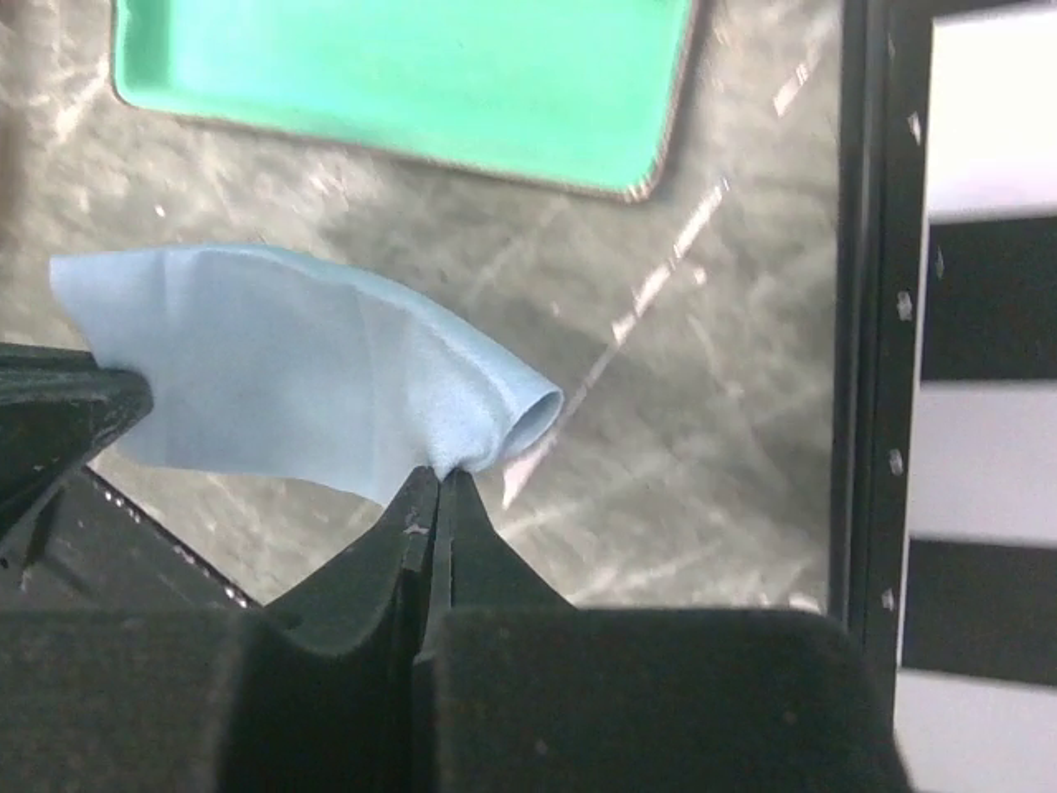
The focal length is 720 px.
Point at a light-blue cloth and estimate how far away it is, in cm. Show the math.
Position in the image: (324, 380)
Edges: (283, 477), (319, 260)
Apparent span = √((319 − 283)² + (477 − 260)²) = 220 px
Actual span ≈ 5.4 cm
Depth = focal length × actual span ÷ apparent span = 720 × 5.4 ÷ 220 = 17.7 cm
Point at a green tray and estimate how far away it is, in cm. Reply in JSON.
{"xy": [519, 90], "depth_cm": 18.1}
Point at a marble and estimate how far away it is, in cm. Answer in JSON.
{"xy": [661, 298], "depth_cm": 18.8}
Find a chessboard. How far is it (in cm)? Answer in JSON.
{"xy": [1006, 631], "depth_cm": 16.2}
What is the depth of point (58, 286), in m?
0.167
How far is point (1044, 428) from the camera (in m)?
0.147
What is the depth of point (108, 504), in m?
0.293
